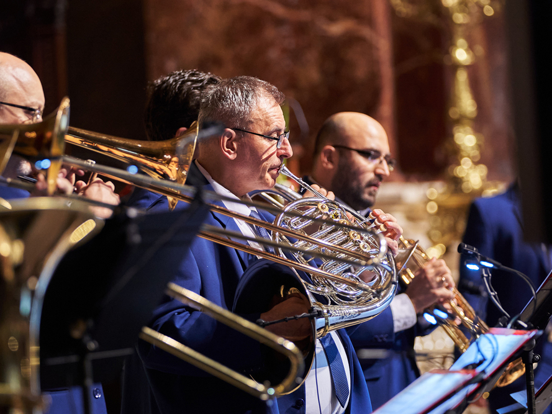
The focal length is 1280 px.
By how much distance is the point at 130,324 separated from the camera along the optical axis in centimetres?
299

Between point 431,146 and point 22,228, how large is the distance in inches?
423

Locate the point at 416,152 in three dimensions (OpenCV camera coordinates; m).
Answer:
(1.43, -0.56, 12.99)

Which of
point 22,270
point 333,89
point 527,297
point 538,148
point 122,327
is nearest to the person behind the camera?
point 22,270

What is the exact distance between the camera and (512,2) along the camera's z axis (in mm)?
3688

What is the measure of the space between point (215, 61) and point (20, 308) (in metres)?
8.22

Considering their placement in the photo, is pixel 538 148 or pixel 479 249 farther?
pixel 479 249

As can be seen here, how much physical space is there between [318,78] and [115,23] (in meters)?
1.95

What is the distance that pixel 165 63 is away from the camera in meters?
10.1

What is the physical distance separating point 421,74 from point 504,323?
26.6ft

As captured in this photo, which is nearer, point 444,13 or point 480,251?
point 480,251

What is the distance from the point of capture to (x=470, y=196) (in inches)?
458

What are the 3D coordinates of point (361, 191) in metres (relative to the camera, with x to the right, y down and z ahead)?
(0.50, -0.09, 7.38)

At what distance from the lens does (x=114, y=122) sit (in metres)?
10.5

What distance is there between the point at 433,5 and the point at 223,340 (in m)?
8.97

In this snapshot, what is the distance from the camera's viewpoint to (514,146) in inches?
147

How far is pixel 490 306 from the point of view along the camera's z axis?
24.7 ft

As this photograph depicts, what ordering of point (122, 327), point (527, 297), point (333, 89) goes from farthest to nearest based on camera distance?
1. point (333, 89)
2. point (527, 297)
3. point (122, 327)

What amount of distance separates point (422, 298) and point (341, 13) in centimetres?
562

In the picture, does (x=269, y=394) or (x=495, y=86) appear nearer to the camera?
(x=269, y=394)

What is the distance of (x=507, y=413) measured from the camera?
4.74 meters

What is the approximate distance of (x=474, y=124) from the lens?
515 inches

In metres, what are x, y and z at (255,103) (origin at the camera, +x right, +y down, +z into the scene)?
(-0.09, -0.44, 5.50)
